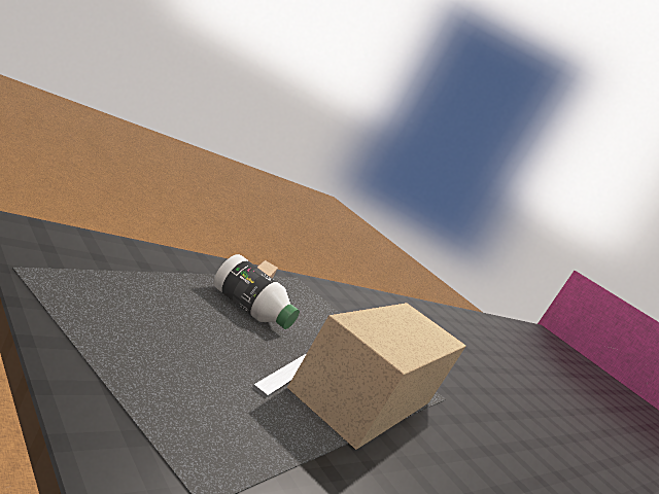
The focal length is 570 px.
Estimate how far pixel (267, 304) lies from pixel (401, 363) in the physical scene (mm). ~205mm
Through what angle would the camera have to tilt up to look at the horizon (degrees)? ~14 deg
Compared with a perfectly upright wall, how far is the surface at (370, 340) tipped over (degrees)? ~89 deg
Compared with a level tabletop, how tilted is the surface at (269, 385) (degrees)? ~1 deg
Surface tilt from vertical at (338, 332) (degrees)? ~0 deg
